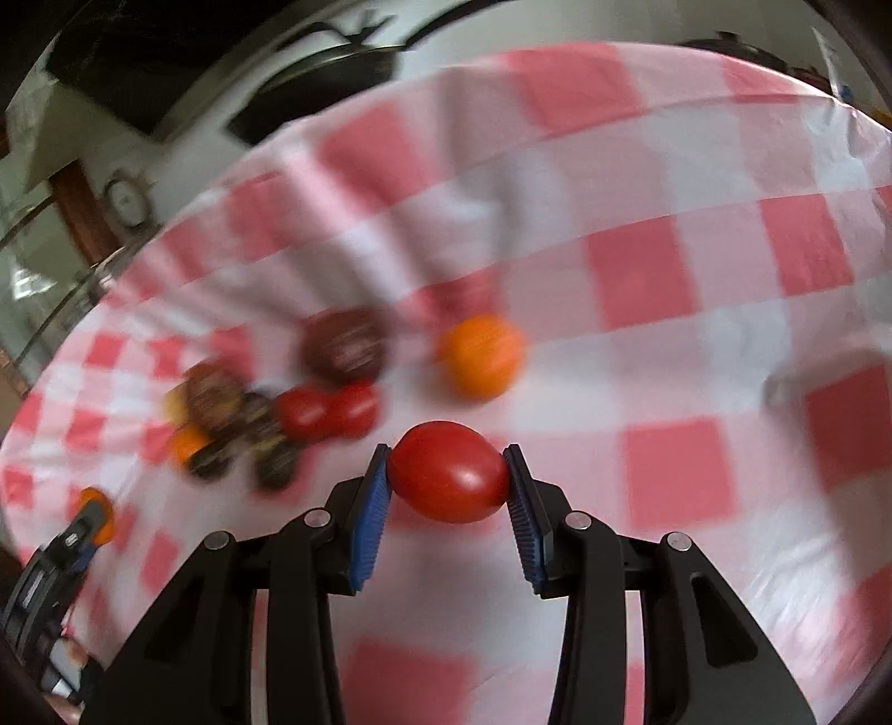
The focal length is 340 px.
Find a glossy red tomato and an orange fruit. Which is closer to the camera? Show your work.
Glossy red tomato: pixel (301, 409), depth ~ 19.7 cm
Orange fruit: pixel (484, 351), depth ~ 17.3 cm
Comparison: 17.3 < 19.7
Answer: orange fruit
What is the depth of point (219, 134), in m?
0.613
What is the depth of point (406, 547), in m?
0.145
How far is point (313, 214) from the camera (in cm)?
17.1
